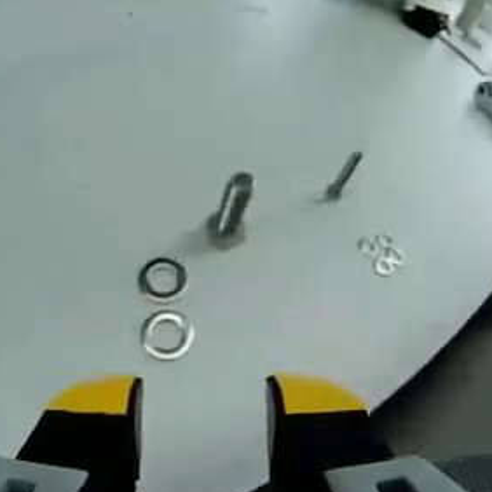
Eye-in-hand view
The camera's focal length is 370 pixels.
[request] Teleop here, how wide is the silver washer at pixel (164, 316) so I can set the jaws? Round it.
[reply] about 0.04 m
